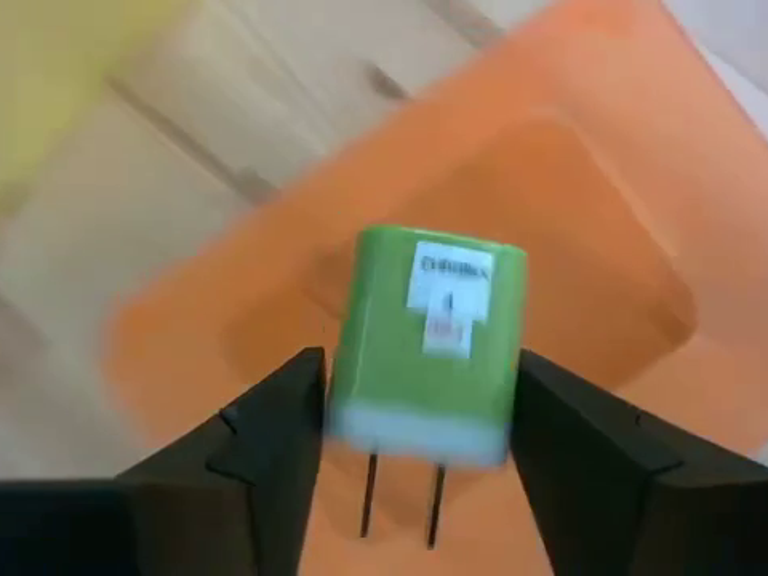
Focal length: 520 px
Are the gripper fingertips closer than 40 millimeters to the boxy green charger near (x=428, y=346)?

Yes.

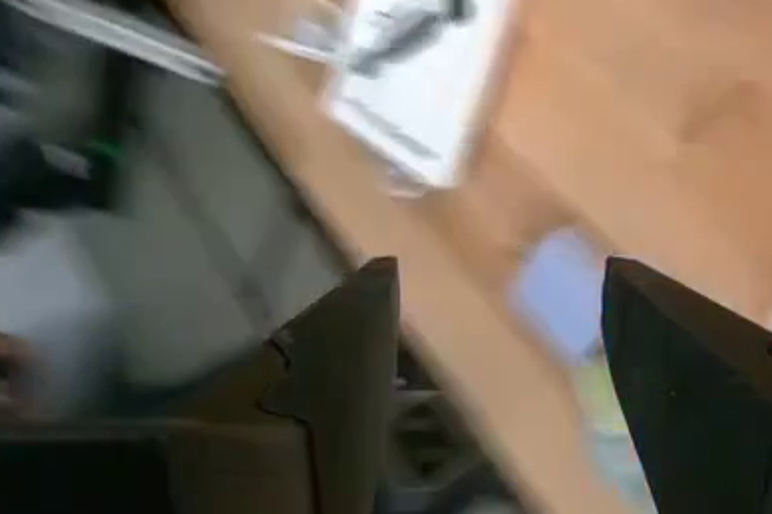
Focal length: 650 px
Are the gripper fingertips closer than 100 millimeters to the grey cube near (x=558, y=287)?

No.

